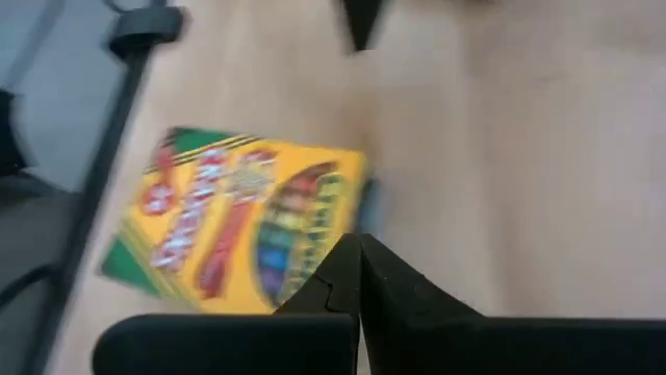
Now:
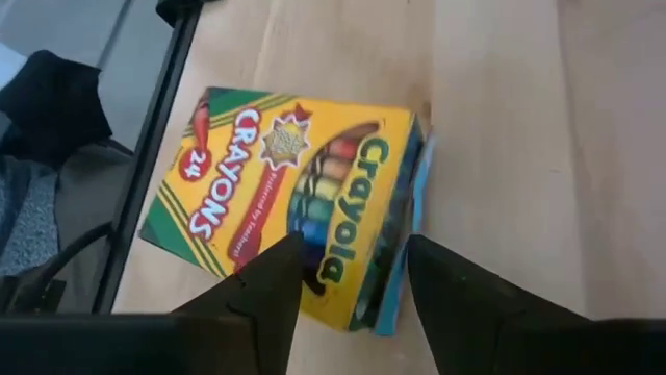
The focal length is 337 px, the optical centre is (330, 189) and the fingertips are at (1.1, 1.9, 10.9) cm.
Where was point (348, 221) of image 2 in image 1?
[310, 247]
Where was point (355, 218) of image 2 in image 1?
[317, 244]
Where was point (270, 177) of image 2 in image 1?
[235, 210]
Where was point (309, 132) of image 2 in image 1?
[273, 170]
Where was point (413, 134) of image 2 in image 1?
[365, 173]
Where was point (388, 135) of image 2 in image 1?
[344, 173]
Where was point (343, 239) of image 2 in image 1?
[307, 264]
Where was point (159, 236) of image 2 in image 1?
[122, 271]
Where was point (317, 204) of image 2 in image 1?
[282, 234]
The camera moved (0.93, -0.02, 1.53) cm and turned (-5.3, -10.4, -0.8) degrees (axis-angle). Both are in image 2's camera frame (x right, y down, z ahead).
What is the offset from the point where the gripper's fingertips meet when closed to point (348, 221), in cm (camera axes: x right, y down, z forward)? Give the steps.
Match in image 1: (310, 247)
Lens distortion: small
Corrected for the turn = (310, 247) rotated by (5.3, 10.4, 0.8) degrees = (371, 216)
Parallax in x = 371 - 348 = 23 px
Pixels from centre = 371 - 330 = 41 px
Depth = (focal length × move right - pixels from centre × move ahead) / parallax = (337 × 0.93 - 41 × 1.53) / 23 = (313.41 - 62.73) / 23 = 250.68 / 23 = 10.9 cm
Right of the camera = (x - centre x) × depth / focal length = (348 - 330) × 10.9 / 337 = 0.6 cm
Down from the camera = (y - centre y) × depth / focal length = (221 - 189) × 10.9 / 337 = 1.0 cm
From the fingertips = (right, down, depth) - fingertips = (0.6, 1.0, 10.9) - (1.1, 1.9, 10.9) = (-0.5, -0.9, 0.0) cm
Between the fingers? yes
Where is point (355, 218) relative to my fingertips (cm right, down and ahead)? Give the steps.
Match in image 1: (317, 244)
Lens distortion: small
Corrected for the turn = (317, 244) rotated by (5.3, 10.4, 0.8) degrees = (378, 213)
Parallax in x = 378 - 355 = 23 px
Pixels from centre = 378 - 330 = 48 px
Depth = (focal length × move right - pixels from centre × move ahead) / parallax = (337 × 0.93 - 48 × 1.53) / 23 = (313.41 - 73.44) / 23 = 239.97 / 23 = 10.4 cm
Right of the camera = (x - centre x) × depth / focal length = (355 - 330) × 10.4 / 337 = 0.8 cm
Down from the camera = (y - centre y) × depth / focal length = (218 - 189) × 10.4 / 337 = 0.9 cm
From the fingertips = (right, down, depth) - fingertips = (0.8, 0.9, 10.4) - (1.1, 1.9, 10.9) = (-0.3, -1.0, -0.5) cm
Between the fingers? maybe
